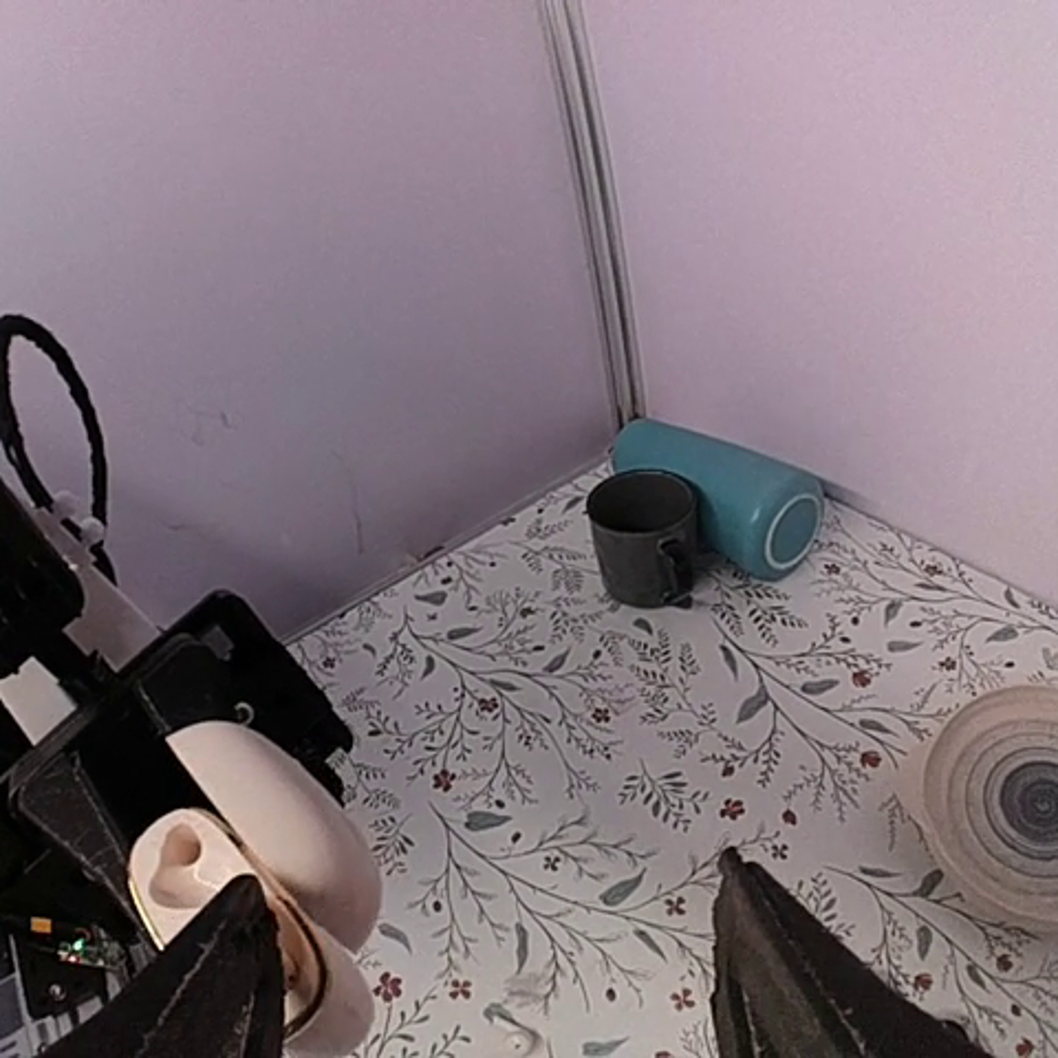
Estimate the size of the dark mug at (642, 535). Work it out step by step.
Physical size ≈ 11.7 cm
Endpoints: (642, 470), (642, 607)
Size in the image = 607 - 470 = 137 px
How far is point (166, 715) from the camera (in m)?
0.163
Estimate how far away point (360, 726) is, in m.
0.590
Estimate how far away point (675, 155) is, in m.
0.641
